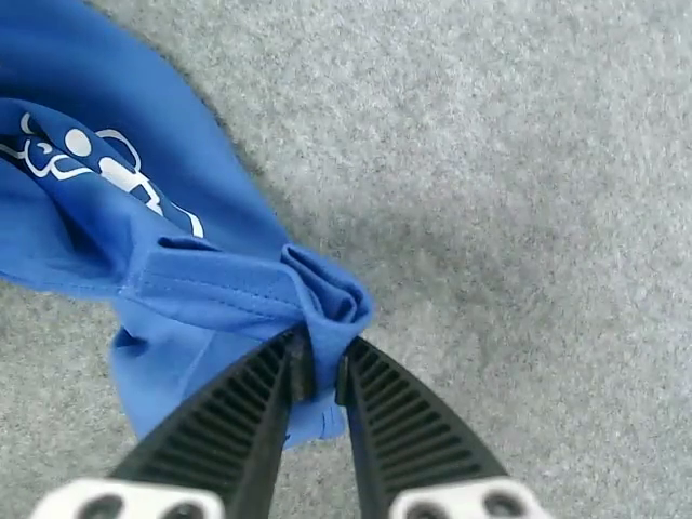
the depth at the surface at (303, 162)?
26.8 cm
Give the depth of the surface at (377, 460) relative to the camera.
8.7 cm
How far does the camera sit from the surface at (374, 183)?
27.8 cm
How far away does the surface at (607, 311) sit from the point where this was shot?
32.0 cm
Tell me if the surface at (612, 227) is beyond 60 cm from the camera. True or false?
False
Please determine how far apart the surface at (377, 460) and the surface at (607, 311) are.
28.5 cm
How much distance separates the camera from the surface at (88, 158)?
20.9 cm
